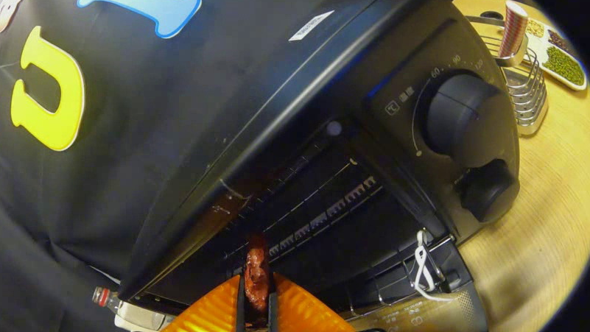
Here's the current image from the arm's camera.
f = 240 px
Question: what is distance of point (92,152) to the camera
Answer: about 41.4cm

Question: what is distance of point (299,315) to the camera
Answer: about 8.3cm

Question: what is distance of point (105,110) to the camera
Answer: about 35.8cm

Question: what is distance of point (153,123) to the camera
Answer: about 41.4cm

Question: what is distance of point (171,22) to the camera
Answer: about 30.1cm

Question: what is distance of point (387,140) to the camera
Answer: about 8.1cm

